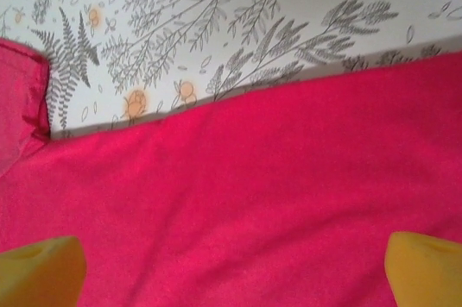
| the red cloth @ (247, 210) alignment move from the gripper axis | Right 0.8 centimeters / down 5.1 centimeters. |
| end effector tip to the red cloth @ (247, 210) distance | 9.3 centimeters. |
